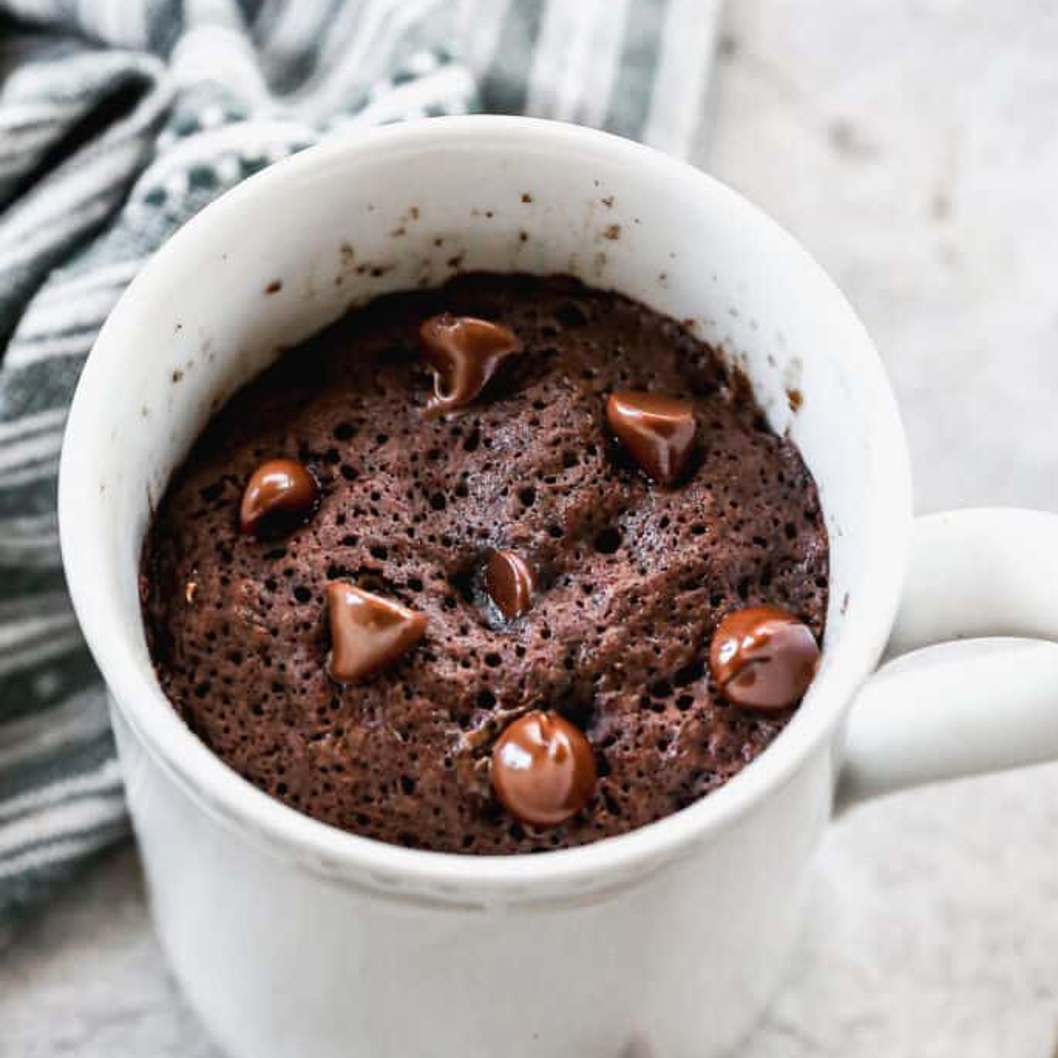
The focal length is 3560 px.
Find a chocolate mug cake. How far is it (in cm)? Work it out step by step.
Location: (491, 572)
Edge pixels: (142, 598), (824, 545)
Apparent span = √((824 − 142)² + (598 − 545)²) = 684 px
Real span ≈ 7.0 cm
Depth = focal length × real span ÷ apparent span = 3560 × 7.0 ÷ 684 = 36.4 cm
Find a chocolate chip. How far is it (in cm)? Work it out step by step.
Location: (763, 657)
Edge pixels: (723, 618), (802, 698)
Apparent span = √((802 − 723)² + (698 − 618)²) = 112 px
Real span ≈ 1.1 cm
Depth = focal length × real span ÷ apparent span = 3560 × 1.1 ÷ 112 = 35.0 cm
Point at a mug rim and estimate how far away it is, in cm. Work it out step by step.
Location: (434, 864)
Edge pixels: (59, 496), (891, 621)
Apparent span = √((891 − 59)² + (621 − 496)²) = 841 px
Real span ≈ 8.2 cm
Depth = focal length × real span ÷ apparent span = 3560 × 8.2 ÷ 841 = 34.7 cm
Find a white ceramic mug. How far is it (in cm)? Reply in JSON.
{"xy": [660, 898], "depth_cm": 35.4}
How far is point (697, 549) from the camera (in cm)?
36.7
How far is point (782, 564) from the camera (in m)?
0.370
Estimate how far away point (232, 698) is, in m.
0.359
